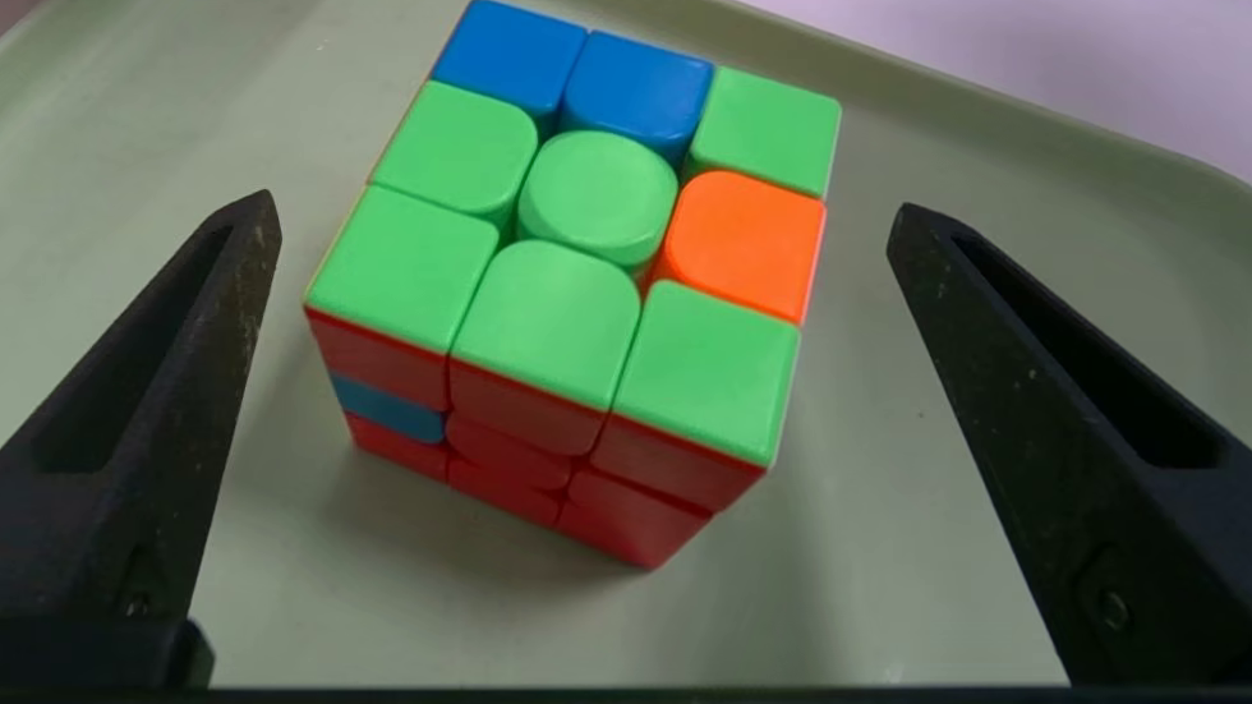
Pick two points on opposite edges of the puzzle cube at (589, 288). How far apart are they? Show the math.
Actual span ≈ 5.5 cm
Opposite edges: (347, 217), (798, 350)
Span in pixels = √((798 - 347)² + (350 - 217)²) = 470 px
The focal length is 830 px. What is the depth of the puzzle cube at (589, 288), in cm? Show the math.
Depth = focal length × actual span / span in pixels = 830 × 5.5 / 470 = 9.7 cm
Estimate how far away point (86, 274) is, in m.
0.16
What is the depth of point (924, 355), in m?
0.16
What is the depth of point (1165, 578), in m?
0.07
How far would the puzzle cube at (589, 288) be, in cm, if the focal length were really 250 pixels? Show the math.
Depth = focal length × actual span / span in pixels = 250 × 5.5 / 470 = 2.9 cm
